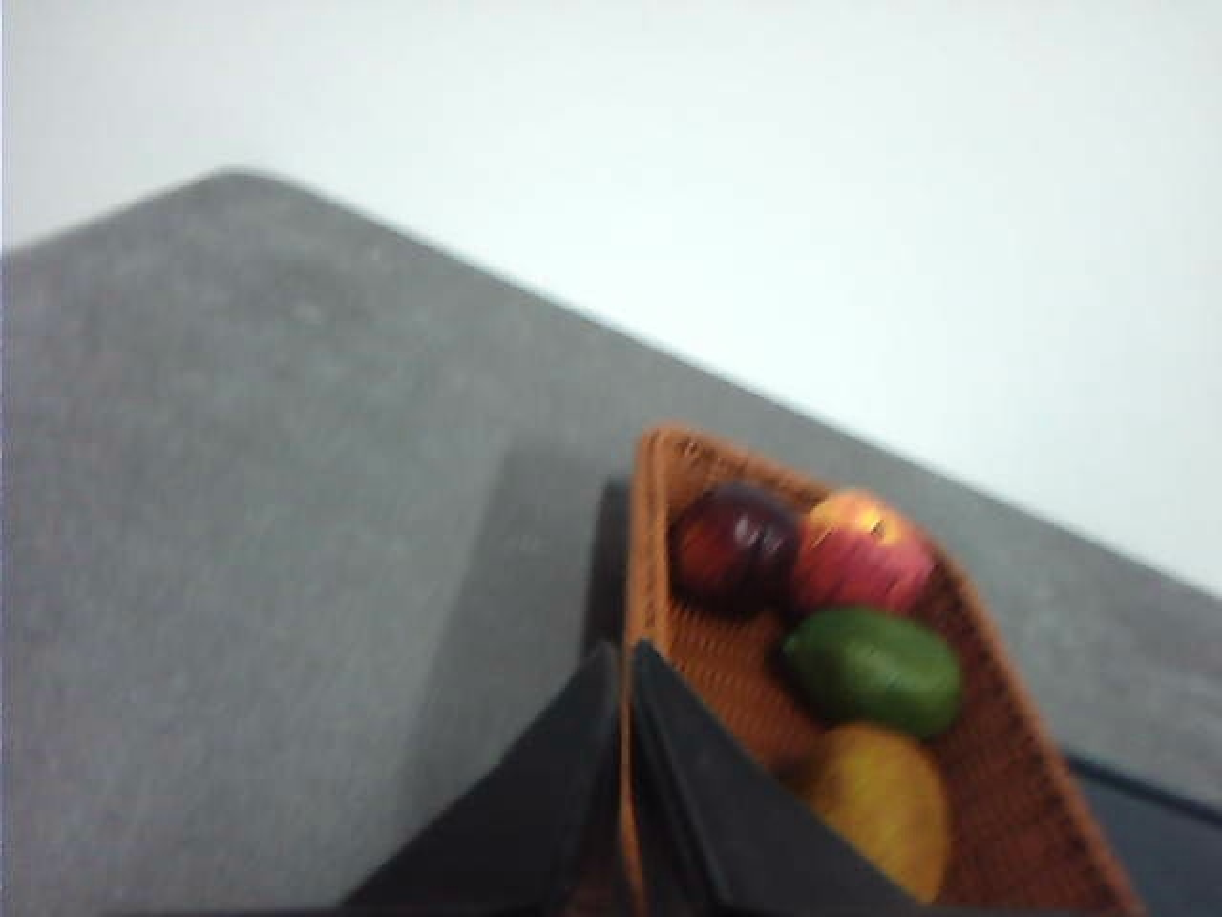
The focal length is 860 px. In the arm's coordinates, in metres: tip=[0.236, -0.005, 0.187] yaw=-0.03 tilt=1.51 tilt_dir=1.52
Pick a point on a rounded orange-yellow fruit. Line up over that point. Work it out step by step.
Rounded orange-yellow fruit: pixel (881, 807)
Spot straight below the gripper: below the picture
Offset right in the picture ≈ 0.137 m
Offset up in the picture ≈ 0.120 m
Picture right, in the arm's axes = (cos(yaw), sin(yaw)) = (cos(-0.03), sin(-0.03)) = (1.000, -0.030)
Picture up, in the arm's axes = (-sin(yaw), cos(yaw)) = (0.030, 1.000)
Move = offset right × picture right + offset up × picture up = 0.137 × (1.000, -0.030) + 0.120 × (0.030, 1.000) = (0.141, 0.116) m
Goal = tip + move = (0.236, -0.005) + (0.141, 0.116) = (0.377, 0.111) m
Distance to move = √(0.141² + 0.116²) = 0.183 m
Lined up to begin with (within 0.02 m)? 0.183 ≥ 0.02, so no
